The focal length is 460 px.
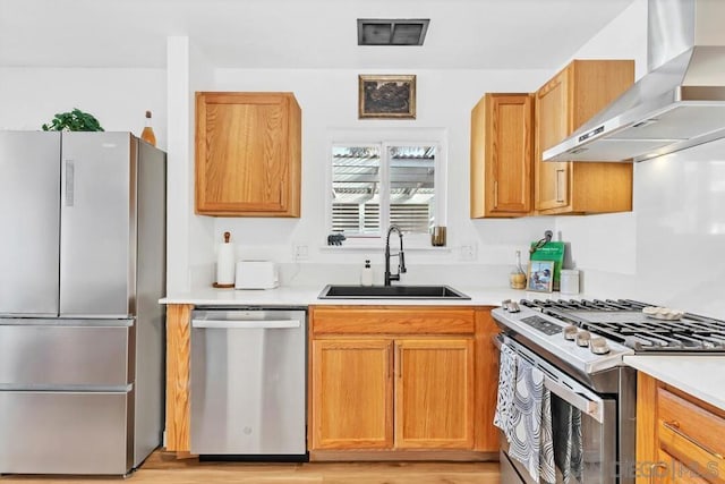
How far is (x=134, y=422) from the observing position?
7.72 ft

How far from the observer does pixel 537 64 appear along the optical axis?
3057 millimetres

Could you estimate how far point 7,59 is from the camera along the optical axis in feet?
9.96

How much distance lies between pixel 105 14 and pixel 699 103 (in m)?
2.74

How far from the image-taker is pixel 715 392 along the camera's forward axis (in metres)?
1.08

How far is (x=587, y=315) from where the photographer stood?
1970 millimetres

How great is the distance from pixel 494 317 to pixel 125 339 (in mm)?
1871

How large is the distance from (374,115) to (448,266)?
1.17 m

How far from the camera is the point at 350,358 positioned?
7.97 ft

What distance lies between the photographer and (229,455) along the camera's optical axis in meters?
2.48

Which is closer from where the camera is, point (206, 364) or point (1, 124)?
point (206, 364)

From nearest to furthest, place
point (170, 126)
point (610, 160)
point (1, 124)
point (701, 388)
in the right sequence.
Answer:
1. point (701, 388)
2. point (610, 160)
3. point (170, 126)
4. point (1, 124)

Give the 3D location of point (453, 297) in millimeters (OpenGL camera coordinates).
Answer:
(515, -313, -2570)

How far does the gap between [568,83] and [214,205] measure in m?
2.07

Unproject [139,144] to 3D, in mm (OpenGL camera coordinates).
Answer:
(-1158, 507, -2367)

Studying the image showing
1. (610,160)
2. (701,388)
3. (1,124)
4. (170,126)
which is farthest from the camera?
(1,124)

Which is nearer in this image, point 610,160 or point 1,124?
point 610,160

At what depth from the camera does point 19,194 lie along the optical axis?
230 cm

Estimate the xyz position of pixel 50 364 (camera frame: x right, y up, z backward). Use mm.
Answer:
(-1575, -617, -2297)

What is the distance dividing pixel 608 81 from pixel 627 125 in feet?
3.08

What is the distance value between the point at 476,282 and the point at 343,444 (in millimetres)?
1408

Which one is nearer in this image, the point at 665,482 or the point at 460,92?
the point at 665,482

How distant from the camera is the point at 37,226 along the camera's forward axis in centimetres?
229
